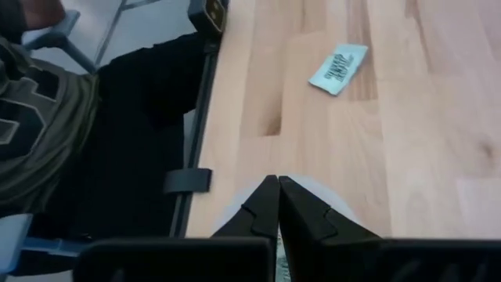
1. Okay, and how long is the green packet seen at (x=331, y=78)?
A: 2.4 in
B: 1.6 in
A
